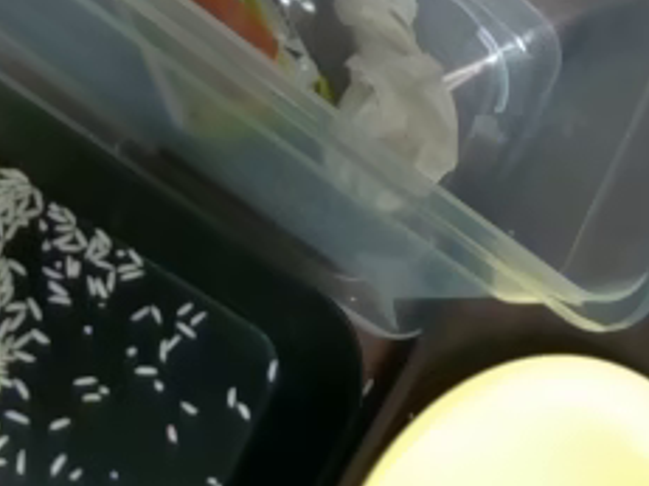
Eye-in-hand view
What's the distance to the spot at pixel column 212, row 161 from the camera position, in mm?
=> I'd estimate 269 millimeters.
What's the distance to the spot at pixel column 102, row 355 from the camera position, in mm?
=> I'd estimate 275 millimeters.
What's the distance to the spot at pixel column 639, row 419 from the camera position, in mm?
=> I'd estimate 349 millimeters.
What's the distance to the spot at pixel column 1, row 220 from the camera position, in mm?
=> I'd estimate 267 millimeters.
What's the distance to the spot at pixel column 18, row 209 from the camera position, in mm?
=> I'd estimate 269 millimeters.
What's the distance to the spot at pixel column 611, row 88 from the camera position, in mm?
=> I'd estimate 303 millimeters.
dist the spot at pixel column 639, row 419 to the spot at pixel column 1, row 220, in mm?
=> I get 242 millimeters.
